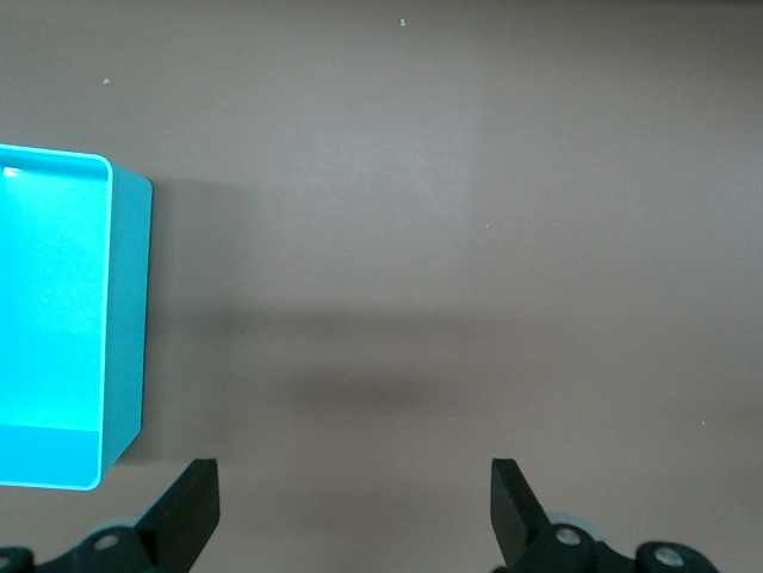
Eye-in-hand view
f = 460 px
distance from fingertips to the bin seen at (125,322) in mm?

395 millimetres

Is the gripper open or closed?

Open, with its fingers apart.

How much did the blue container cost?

I can't tell its price from the photo.

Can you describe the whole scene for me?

A bright blue, open-topped container sits at the left edge on a plain gray-brown surface, partly cut off by the frame. Two black gripper fingers reach in from the bottom, and the rest of the surface is mostly bare, with soft shadows and a few tiny white specks.

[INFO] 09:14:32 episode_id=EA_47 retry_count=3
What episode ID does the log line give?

EA_47

